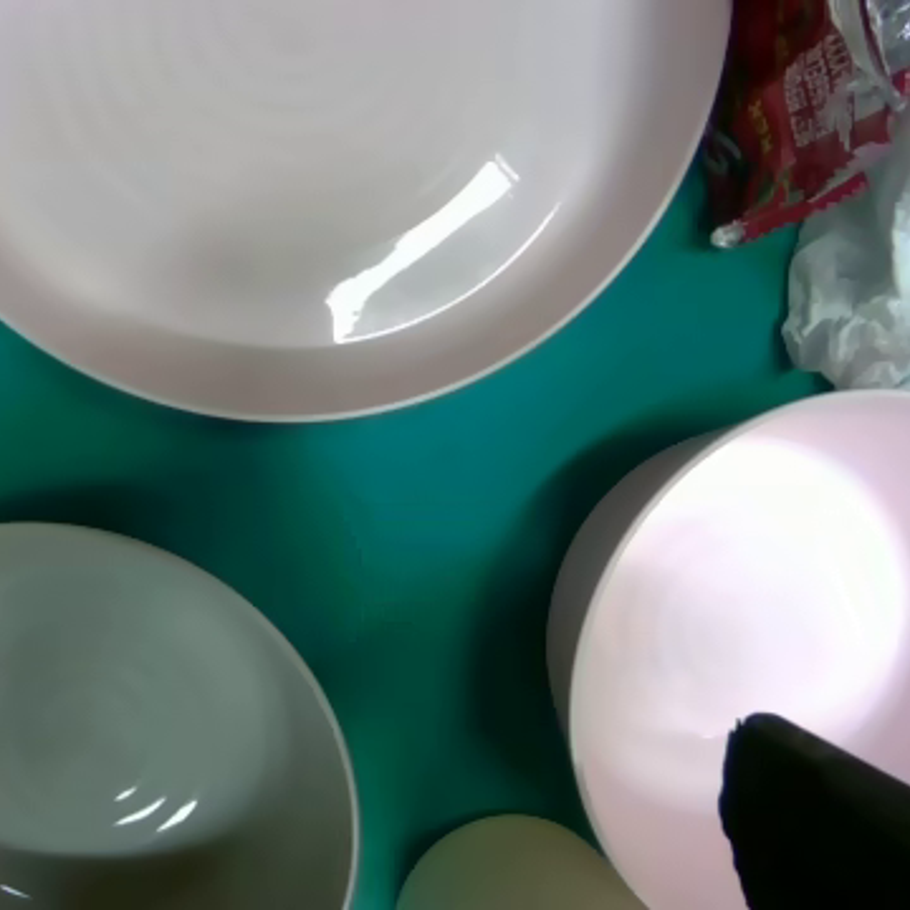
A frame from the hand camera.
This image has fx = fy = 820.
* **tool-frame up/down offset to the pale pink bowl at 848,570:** 0.043 meters down
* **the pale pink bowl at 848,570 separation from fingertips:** 0.169 meters
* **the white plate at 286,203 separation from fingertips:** 0.130 meters
